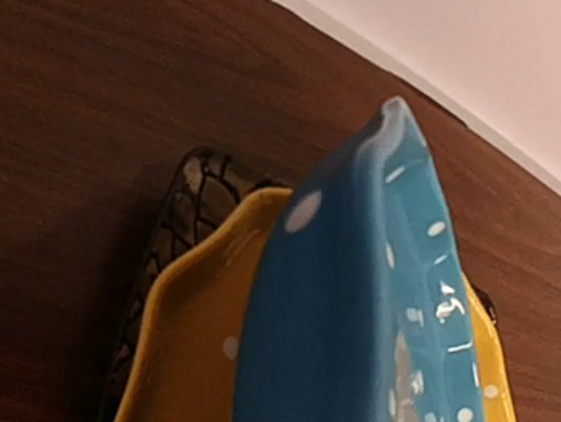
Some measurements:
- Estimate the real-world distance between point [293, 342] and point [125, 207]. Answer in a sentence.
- That's roughly 13.7 cm.
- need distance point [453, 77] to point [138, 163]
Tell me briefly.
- Straight line: 25.3 cm.
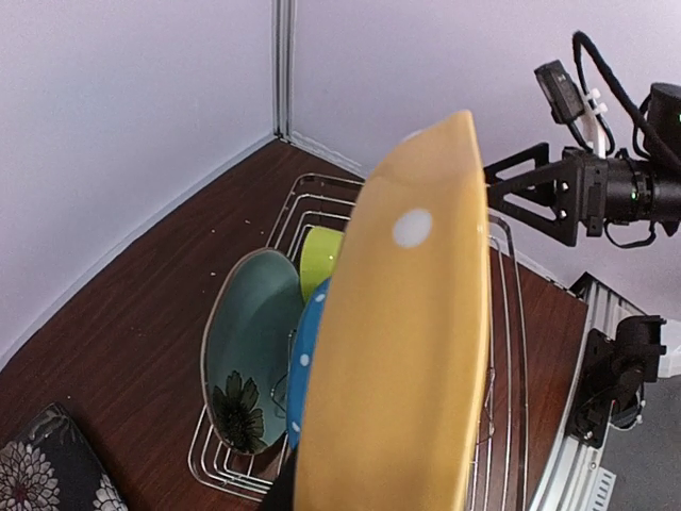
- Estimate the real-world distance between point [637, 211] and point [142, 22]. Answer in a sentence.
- That's roughly 62.1 cm.
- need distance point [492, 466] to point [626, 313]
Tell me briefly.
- Straight line: 66.8 cm.
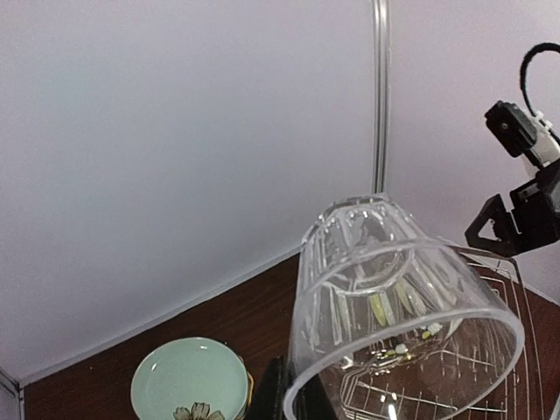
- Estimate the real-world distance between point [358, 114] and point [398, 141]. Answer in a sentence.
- That's roughly 15.2 cm.
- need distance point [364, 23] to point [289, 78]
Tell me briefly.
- Straight line: 30.9 cm.
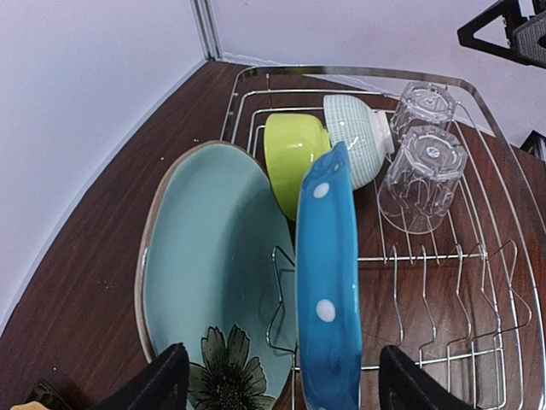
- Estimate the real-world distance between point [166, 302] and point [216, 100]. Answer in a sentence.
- That's roughly 42.2 cm.
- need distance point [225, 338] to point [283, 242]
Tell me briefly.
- Straight line: 11.2 cm.
